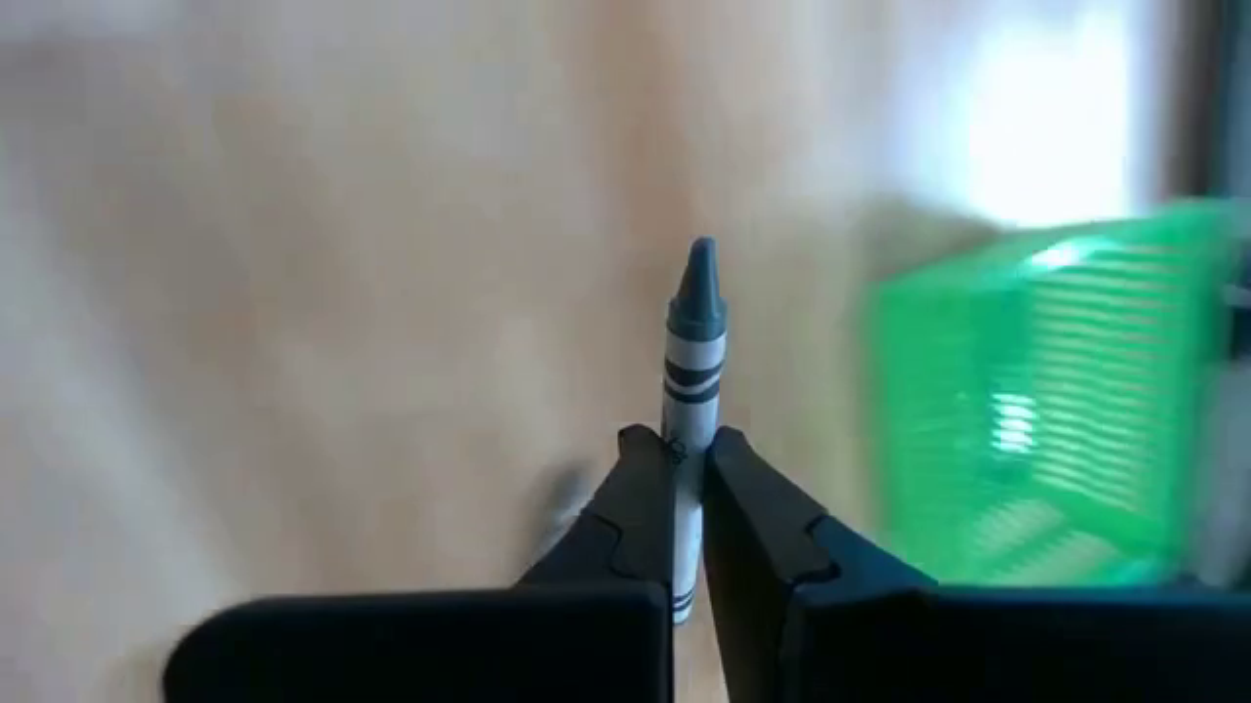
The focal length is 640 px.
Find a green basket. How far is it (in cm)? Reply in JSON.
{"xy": [1048, 334], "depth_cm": 26.6}
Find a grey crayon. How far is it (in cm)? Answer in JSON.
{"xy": [696, 305], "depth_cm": 8.2}
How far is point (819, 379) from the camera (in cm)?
23.9
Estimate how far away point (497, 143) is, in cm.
17.1
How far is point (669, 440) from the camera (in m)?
0.096
